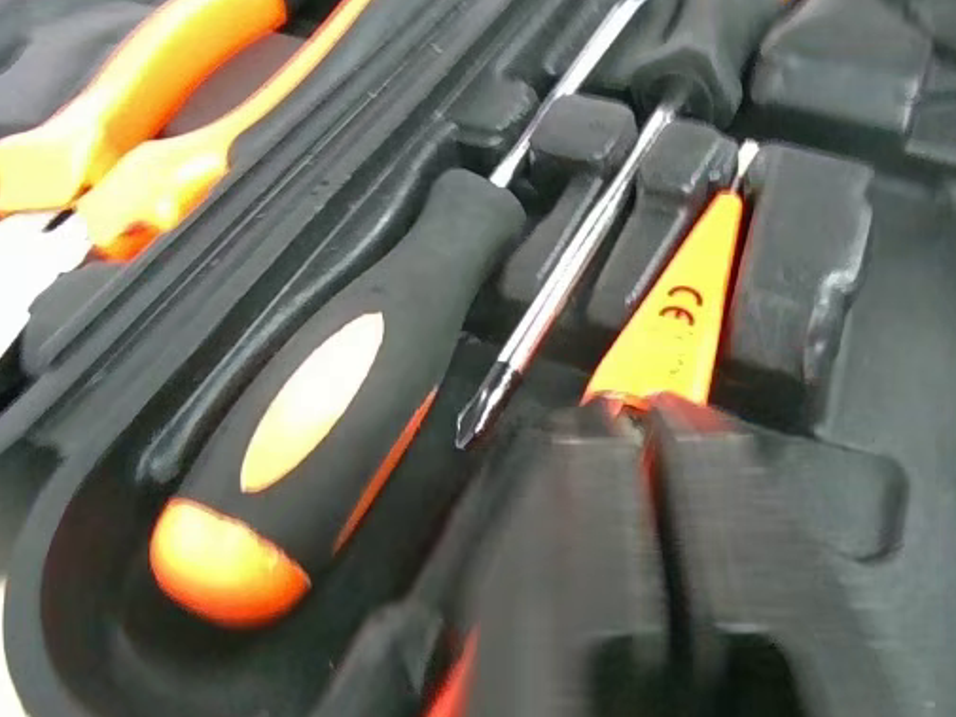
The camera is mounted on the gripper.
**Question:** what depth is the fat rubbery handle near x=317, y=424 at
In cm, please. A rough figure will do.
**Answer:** 10 cm

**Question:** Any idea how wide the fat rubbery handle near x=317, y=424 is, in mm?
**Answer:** 22 mm

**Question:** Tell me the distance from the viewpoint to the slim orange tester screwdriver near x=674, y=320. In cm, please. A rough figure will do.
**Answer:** 11 cm

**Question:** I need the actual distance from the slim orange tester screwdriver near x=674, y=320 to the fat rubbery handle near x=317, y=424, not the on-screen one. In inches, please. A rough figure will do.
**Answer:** 2 in

